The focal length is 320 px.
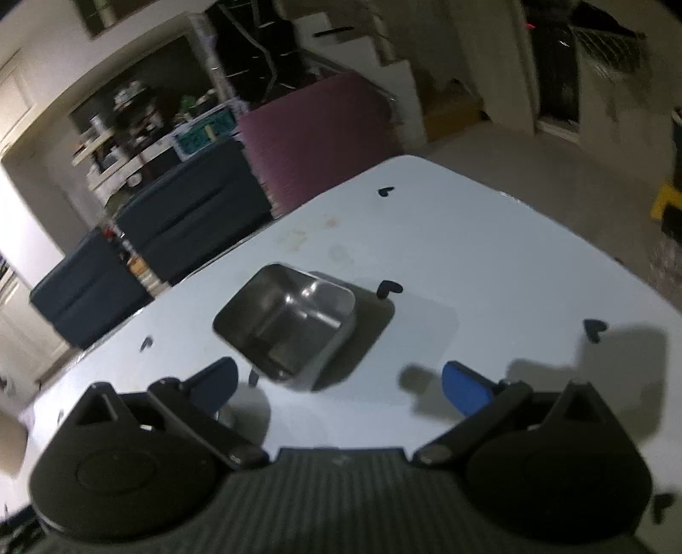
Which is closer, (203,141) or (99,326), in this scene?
(99,326)

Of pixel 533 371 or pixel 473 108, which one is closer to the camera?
pixel 533 371

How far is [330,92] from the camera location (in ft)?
4.71

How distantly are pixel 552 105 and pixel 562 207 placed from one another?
1.00 m

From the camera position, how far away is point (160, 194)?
645mm

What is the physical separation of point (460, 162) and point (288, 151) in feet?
3.39

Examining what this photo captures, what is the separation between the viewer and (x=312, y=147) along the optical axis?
152.7cm

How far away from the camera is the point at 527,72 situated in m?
1.45

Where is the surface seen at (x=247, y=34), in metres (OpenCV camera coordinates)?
(-0.485, -1.323, 1.172)

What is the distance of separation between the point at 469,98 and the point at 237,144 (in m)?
2.11

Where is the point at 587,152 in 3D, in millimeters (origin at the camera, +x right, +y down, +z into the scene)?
(1530, -875, 1392)

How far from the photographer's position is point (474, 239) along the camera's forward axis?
0.32m

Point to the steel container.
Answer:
[284, 322]

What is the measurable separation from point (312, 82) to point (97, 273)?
1.46 metres

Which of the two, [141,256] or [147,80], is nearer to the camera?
[141,256]

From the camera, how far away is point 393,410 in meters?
0.23

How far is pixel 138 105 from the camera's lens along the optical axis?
4.410 feet

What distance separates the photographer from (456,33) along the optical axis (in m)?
1.65
